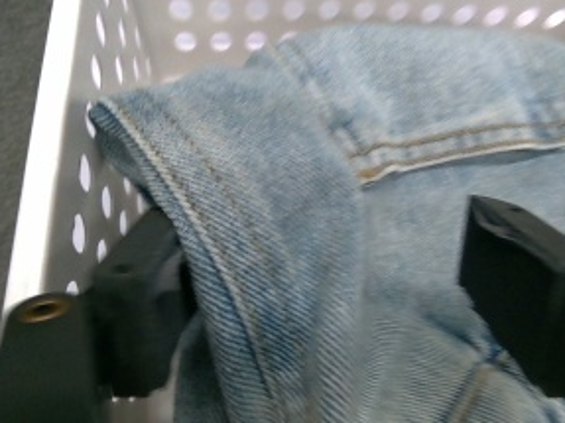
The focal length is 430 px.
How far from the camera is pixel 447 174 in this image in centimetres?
13.8

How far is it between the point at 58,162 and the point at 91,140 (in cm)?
2.2

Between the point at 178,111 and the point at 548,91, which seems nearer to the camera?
the point at 178,111

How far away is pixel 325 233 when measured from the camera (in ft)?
0.303

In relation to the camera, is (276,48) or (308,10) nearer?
(276,48)

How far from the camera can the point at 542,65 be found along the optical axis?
0.477 feet

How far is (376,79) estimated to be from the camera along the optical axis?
13.7 centimetres

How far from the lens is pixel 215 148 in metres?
0.092

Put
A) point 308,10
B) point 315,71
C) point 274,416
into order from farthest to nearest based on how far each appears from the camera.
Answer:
point 308,10 > point 315,71 > point 274,416

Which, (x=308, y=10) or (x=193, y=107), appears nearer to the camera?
(x=193, y=107)

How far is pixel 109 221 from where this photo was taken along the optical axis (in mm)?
118

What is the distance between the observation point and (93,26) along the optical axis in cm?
11.6

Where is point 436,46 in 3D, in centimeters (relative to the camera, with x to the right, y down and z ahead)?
(5.1, -5.5, 14.0)

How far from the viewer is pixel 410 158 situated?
136 millimetres

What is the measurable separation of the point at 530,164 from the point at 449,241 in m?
0.040

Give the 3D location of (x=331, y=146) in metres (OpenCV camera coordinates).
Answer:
(0.012, -0.016, 0.105)

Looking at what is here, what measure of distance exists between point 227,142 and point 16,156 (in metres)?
0.938

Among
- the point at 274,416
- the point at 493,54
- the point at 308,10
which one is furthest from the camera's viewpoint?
the point at 308,10

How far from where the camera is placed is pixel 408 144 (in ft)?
0.446

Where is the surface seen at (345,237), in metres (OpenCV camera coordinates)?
(0.014, 0.006, 0.093)

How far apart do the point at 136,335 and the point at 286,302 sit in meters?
0.029

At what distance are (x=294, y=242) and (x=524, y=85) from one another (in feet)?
0.353

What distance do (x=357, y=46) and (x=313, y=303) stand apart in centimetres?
8.9
